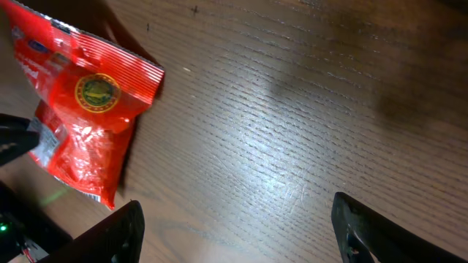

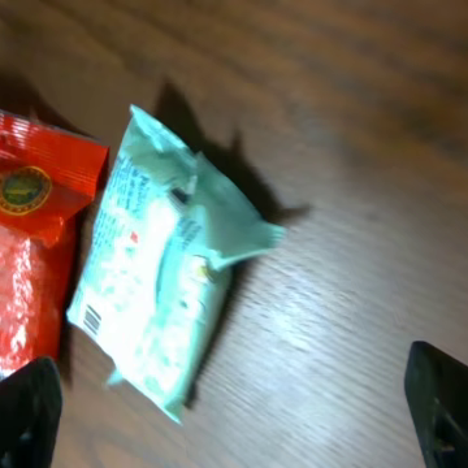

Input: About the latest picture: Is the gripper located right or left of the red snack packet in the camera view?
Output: right
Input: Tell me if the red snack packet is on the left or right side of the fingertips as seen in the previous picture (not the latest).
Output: left
